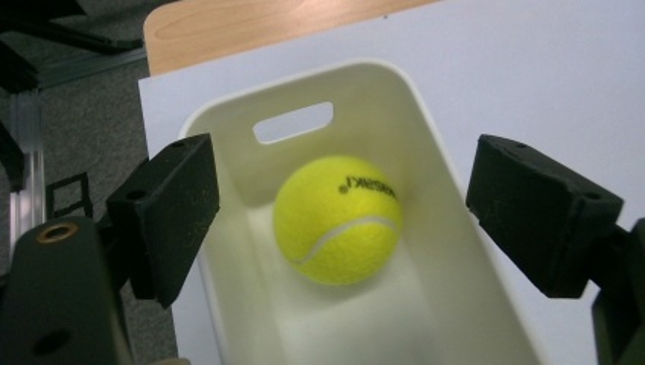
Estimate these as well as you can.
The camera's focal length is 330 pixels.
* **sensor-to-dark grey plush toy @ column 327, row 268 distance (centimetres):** no dark grey plush toy in view
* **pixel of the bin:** column 426, row 130
